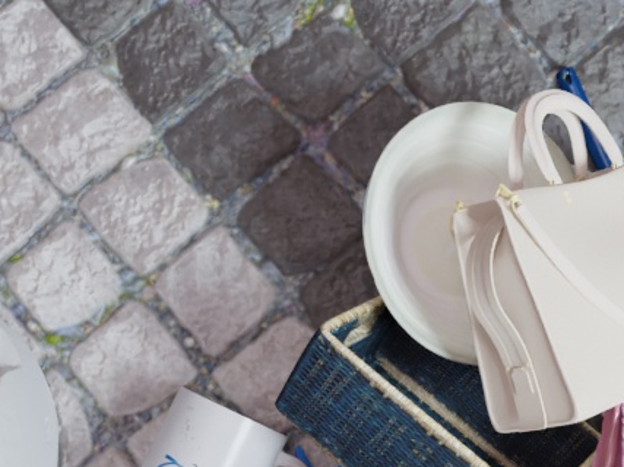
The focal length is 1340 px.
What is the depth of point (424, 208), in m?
0.88
